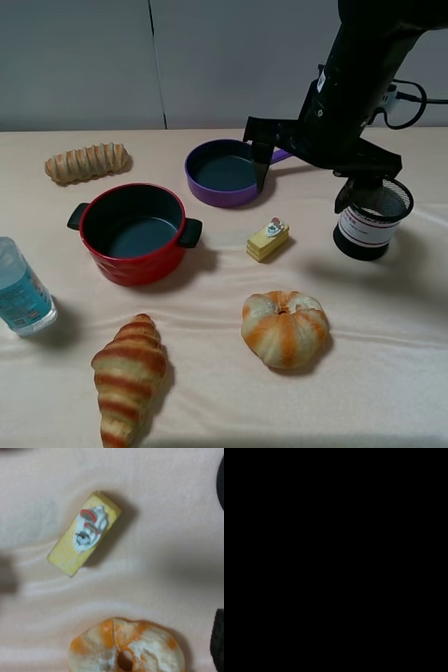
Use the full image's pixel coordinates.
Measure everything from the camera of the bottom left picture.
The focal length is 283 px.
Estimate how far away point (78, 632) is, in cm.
27.4
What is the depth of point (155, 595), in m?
0.252
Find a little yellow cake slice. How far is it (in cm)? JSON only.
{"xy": [84, 534], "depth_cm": 20.6}
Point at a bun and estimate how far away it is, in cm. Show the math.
Location: (126, 646)
Endpoints: (70, 644), (179, 644)
Apparent size = 179 - 70 = 109 px
Physical size ≈ 9.6 cm
Depth = focal length × physical size / apparent size = 283 × 9.6 / 109 = 24.9 cm
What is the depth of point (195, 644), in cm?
25.9
